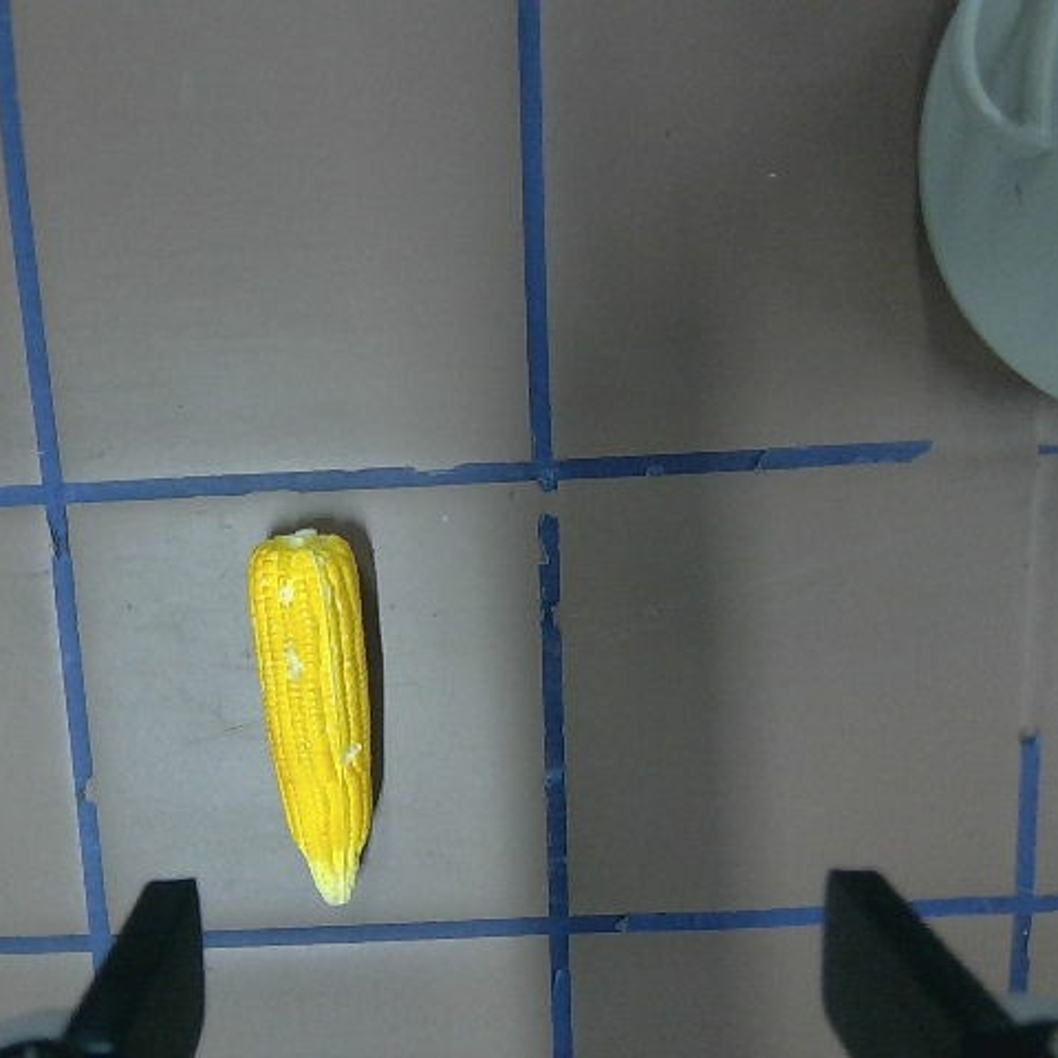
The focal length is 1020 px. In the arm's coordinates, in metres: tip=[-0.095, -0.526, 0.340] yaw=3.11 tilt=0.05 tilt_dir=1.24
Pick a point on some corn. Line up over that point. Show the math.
Corn: at (303, 583)
Where the gripper would land: (461, 540)
Gap right in the image ≈ -0.072 m
Gap up in the image ≈ -0.011 m
Image right, in the arm's axes = (cos(yaw), sin(yaw)) = (cos(3.11), sin(3.11)) = (-1.000, 0.032)
Image up, in the arm's axes = (-sin(yaw), cos(yaw)) = (-0.032, -1.000)
Move = gap right · image right + gap up · image up = -0.072 · (-1.000, 0.032) + (-0.011) · (-0.032, -1.000) = (0.072, 0.009) m
Target = tip + move = (-0.095, -0.526) + (0.072, 0.009) = (-0.023, -0.517) m
Distance to move = √(0.072² + 0.009²) = 0.073 m
Lined up already (within 0.02 m)? 0.073 ≥ 0.02, so no
